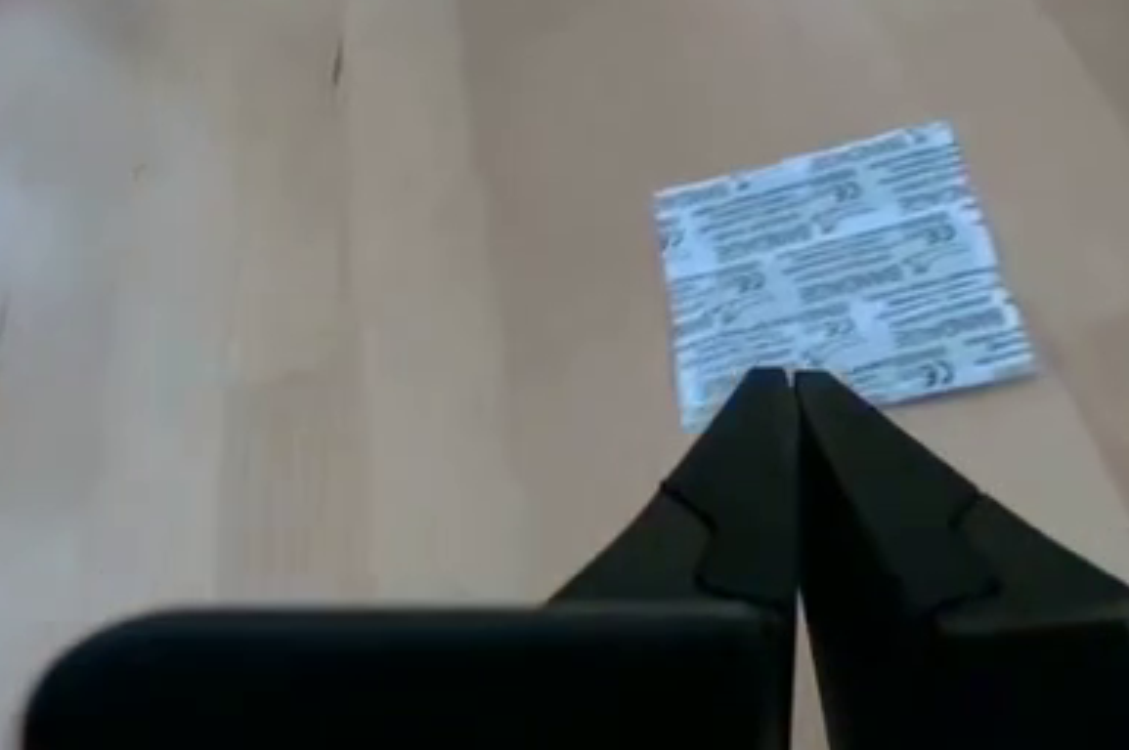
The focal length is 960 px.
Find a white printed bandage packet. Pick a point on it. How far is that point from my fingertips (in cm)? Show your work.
Where the fingertips would meet: pixel (801, 415), depth ~ 10.9 cm
White printed bandage packet: pixel (825, 247), depth ~ 26.9 cm
Forward = object depth - fingertip depth = 26.9 - 10.9 = 16.0 cm
Right of the fingertips ~ 2.2 cm
Down from the fingertips ~ -2.0 cm
Total distance = sqrt(forward**2 + right**2 + down**2) = sqrt(16.0**2 + 2.2**2 + (-2.0)**2) = 16.3 cm
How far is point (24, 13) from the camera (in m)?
0.451
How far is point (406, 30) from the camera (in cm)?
36.6
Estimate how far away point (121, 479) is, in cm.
29.4
